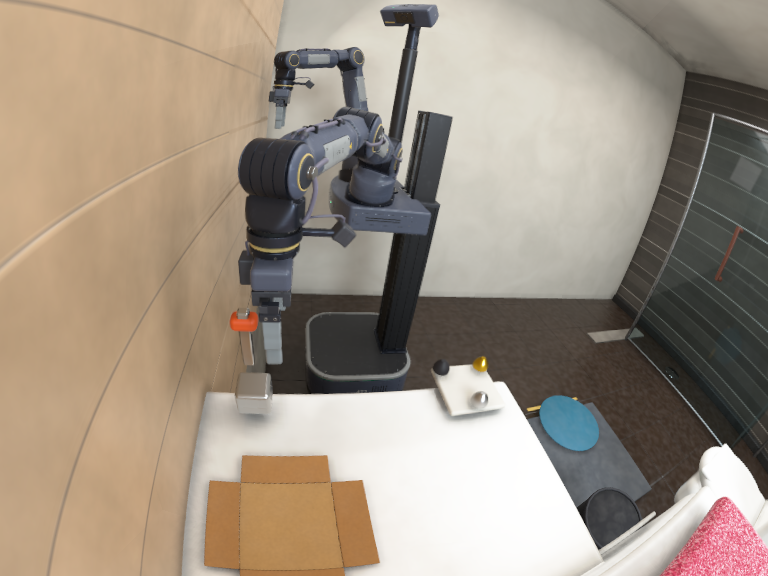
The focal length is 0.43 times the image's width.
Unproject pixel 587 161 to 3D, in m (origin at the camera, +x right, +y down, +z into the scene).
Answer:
(1.625, -1.010, 2.137)

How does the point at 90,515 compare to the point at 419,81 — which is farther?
the point at 419,81

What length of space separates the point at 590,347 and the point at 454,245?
1377mm

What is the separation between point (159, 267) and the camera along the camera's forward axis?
34.4 centimetres

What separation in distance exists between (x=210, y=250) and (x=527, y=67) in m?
2.193

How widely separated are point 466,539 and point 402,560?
104 millimetres

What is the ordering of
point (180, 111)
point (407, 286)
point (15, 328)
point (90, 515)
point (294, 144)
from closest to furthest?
1. point (15, 328)
2. point (90, 515)
3. point (294, 144)
4. point (180, 111)
5. point (407, 286)

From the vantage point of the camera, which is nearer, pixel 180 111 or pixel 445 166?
pixel 180 111

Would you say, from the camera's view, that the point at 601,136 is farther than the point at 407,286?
Yes

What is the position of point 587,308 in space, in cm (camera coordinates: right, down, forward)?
(199.4, 20.1, 278.7)

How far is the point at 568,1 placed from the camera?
1.415 meters

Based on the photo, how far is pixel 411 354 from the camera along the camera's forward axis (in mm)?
1905

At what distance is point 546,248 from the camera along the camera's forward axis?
250.7cm

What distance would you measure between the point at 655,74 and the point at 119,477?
373.2cm

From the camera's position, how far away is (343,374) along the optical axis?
134.9 centimetres

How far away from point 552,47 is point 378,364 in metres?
2.321

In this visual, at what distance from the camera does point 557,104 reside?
1854mm

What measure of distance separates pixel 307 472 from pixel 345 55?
1.270 metres

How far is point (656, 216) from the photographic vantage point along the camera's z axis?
2.485 meters

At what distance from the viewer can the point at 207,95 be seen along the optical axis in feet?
1.398

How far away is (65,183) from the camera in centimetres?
14.7

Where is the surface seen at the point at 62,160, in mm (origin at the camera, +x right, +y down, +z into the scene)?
(-225, -89, 138)

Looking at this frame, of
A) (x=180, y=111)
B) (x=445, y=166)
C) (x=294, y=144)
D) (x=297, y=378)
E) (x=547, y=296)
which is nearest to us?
(x=294, y=144)
